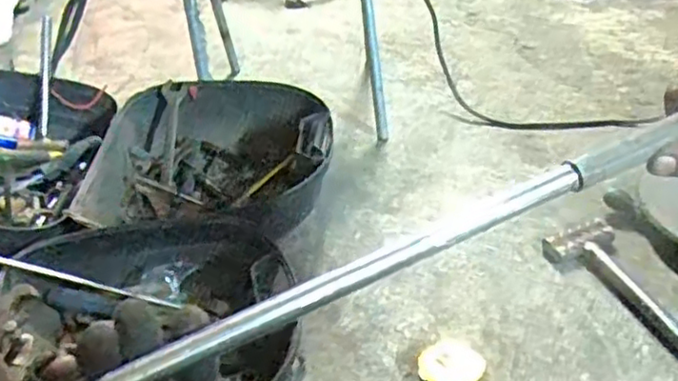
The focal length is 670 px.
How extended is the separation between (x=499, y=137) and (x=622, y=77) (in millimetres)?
369

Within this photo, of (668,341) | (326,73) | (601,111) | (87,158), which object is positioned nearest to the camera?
(668,341)

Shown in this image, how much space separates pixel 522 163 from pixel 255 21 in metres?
0.871

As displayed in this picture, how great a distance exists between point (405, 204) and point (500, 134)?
0.851ft

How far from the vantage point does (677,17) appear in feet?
5.240

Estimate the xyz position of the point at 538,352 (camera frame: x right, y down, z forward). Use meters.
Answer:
(0.266, 0.216, 0.897)

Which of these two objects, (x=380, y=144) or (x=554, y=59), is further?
(x=554, y=59)

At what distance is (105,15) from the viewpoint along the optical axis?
6.052ft

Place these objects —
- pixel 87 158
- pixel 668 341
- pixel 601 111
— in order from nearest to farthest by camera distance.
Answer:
pixel 668 341, pixel 87 158, pixel 601 111

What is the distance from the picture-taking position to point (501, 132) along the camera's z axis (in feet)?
4.159

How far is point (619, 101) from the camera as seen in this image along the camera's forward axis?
1.353 metres

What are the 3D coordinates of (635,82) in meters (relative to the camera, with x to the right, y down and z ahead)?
(0.623, -0.227, 1.413)

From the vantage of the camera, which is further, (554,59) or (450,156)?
(554,59)

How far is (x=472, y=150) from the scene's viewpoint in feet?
4.082

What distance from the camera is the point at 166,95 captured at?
1.223 meters

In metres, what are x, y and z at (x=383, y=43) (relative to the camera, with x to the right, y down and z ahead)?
(0.100, -0.333, 1.524)

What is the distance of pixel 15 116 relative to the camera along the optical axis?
1230mm

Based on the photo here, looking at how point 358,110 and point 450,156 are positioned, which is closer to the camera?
point 450,156

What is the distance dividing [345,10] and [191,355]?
1383 millimetres

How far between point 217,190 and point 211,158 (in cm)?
9.5

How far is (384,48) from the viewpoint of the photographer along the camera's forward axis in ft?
4.962

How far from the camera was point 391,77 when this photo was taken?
4.672 ft

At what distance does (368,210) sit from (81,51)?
36.45 inches
